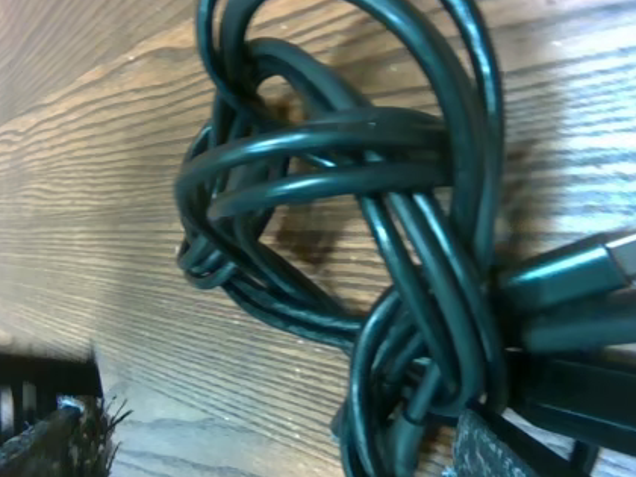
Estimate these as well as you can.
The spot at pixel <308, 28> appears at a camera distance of 16 centimeters.
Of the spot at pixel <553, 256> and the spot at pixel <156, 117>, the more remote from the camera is the spot at pixel <156, 117>.
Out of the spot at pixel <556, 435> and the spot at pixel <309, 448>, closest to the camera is the spot at pixel <556, 435>.
